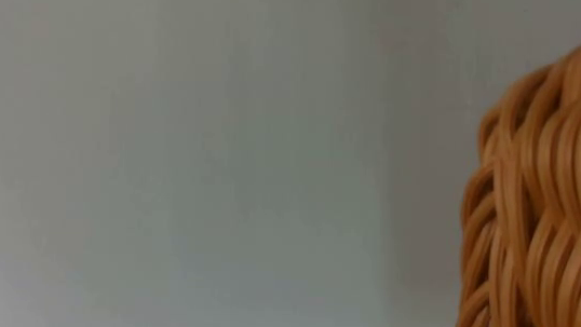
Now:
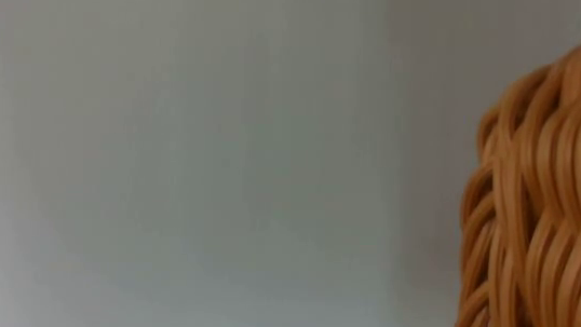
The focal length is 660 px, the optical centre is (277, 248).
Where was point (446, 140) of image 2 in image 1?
[394, 143]
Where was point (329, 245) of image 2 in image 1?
[282, 255]
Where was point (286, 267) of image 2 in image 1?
[239, 280]
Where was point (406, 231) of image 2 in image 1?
[360, 236]
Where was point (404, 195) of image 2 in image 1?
[355, 201]
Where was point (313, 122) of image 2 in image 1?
[257, 133]
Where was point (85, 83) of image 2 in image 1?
[17, 108]
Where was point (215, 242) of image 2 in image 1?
[163, 260]
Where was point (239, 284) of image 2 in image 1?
[191, 301]
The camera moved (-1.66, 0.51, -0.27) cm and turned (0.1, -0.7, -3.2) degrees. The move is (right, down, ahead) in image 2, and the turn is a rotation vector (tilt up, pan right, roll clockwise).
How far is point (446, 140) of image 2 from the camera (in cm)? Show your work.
In image 1: (394, 143)
Lens distortion: small
Without the rotation = (394, 143) rotated by (-0.1, 0.7, 3.2) degrees = (408, 151)
Parallax in x = 408 - 446 = -38 px
Pixels from centre = 408 - 277 = 131 px
Depth = (focal length * move right - pixels from centre * move ahead) / parallax = (660 * (-1.66) - 131 * (-0.27)) / (-38) = (-1095.6 - (-35.37)) / (-38) = -1060.23 / (-38) = 27.9 cm
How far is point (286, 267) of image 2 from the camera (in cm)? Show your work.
In image 1: (239, 280)
Lens distortion: small
Without the rotation = (239, 280) rotated by (-0.1, 0.7, 3.2) degrees = (245, 279)
Parallax in x = 245 - 286 = -41 px
Pixels from centre = 245 - 277 = -32 px
Depth = (focal length * move right - pixels from centre * move ahead) / parallax = (660 * (-1.66) - (-32) * (-0.27)) / (-41) = (-1095.6 - 8.64) / (-41) = -1104.24 / (-41) = 26.9 cm
